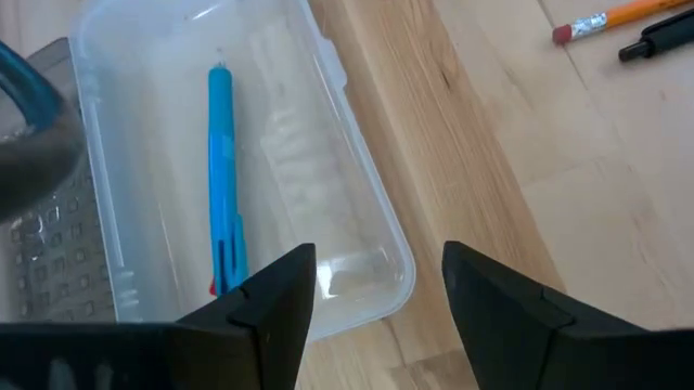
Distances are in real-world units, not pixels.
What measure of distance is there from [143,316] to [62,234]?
0.116 metres

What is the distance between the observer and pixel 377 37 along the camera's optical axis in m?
0.191

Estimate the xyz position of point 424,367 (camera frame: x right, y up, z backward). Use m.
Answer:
(0.034, -0.076, -0.157)

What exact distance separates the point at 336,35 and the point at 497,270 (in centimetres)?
16.4

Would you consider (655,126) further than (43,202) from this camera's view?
No

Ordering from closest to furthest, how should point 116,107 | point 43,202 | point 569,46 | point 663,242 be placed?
point 663,242 → point 569,46 → point 116,107 → point 43,202

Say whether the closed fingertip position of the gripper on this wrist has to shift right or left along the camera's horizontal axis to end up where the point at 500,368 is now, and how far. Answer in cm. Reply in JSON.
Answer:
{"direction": "right", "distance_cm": 2.2}

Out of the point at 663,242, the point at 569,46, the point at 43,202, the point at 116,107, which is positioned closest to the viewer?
the point at 663,242

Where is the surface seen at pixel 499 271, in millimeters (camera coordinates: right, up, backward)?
(35, -17, -83)

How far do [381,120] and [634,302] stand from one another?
0.444ft

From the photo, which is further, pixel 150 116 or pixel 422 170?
pixel 150 116

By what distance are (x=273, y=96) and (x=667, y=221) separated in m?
0.195

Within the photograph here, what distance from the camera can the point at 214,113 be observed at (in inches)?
7.53

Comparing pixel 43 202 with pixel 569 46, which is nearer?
pixel 569 46

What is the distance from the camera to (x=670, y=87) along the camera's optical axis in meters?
0.149

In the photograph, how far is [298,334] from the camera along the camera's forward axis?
8.5 centimetres

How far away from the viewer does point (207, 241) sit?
0.194 meters

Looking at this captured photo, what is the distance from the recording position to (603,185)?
0.150m

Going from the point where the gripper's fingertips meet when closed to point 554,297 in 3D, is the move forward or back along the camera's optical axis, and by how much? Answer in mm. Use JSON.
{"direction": "back", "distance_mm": 41}

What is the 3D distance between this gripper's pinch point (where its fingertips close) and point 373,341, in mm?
73

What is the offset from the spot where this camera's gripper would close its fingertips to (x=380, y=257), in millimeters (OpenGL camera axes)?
(5, -9, -61)

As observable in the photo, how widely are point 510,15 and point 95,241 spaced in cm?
26.8

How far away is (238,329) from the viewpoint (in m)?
0.057

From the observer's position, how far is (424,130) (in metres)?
0.175

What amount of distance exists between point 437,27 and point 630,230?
0.130 metres

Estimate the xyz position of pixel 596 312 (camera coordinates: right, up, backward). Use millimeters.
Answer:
(45, -21, -63)

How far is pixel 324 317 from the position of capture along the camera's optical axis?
172 millimetres
